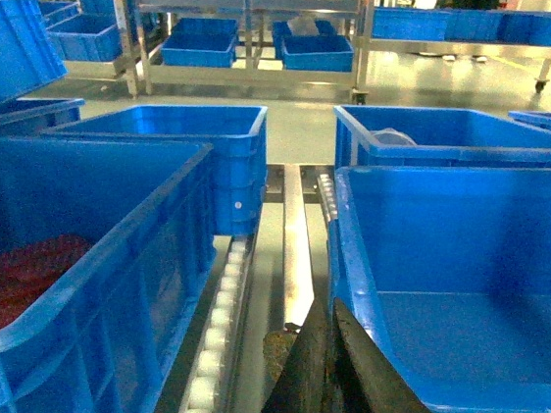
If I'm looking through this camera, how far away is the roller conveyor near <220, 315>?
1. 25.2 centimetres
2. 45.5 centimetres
2. 45.5 centimetres
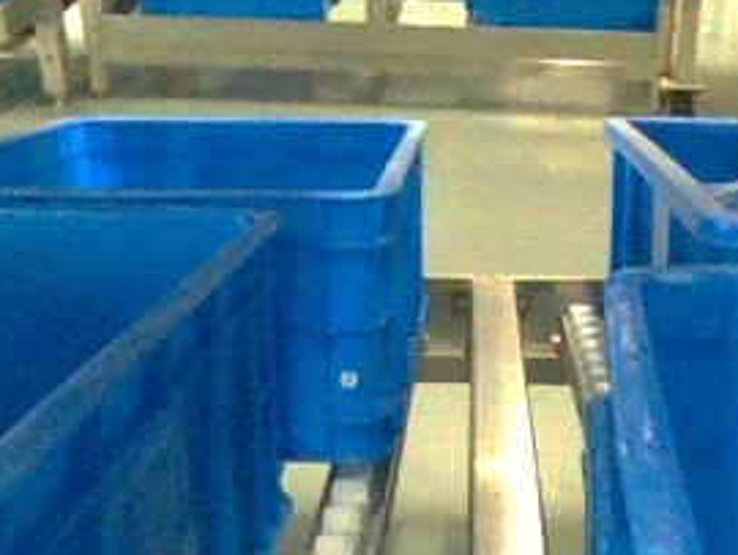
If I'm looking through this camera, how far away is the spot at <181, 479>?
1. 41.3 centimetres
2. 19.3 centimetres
1. 41.3 centimetres
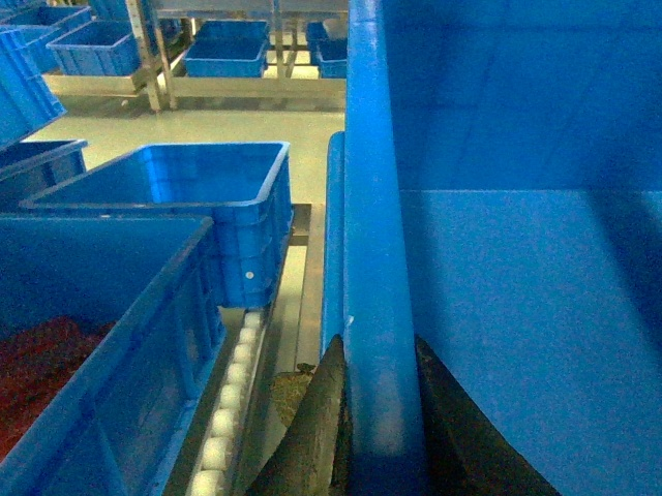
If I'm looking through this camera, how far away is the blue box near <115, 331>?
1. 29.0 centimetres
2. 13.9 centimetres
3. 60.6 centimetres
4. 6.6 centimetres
1. 29.0 centimetres
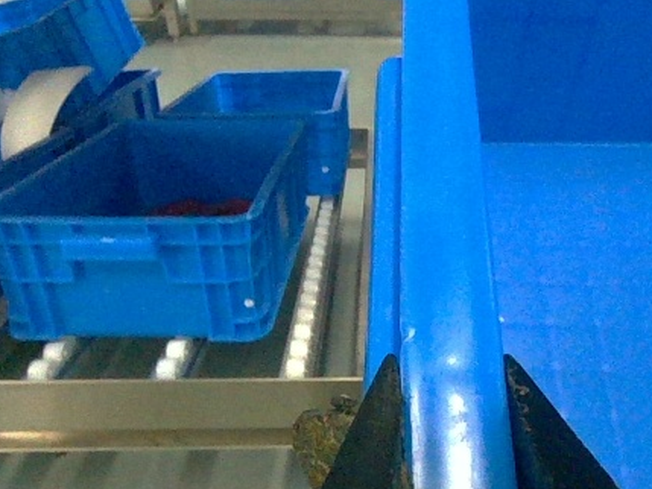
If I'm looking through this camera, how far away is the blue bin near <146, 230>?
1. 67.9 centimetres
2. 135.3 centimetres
1. 67.9 centimetres
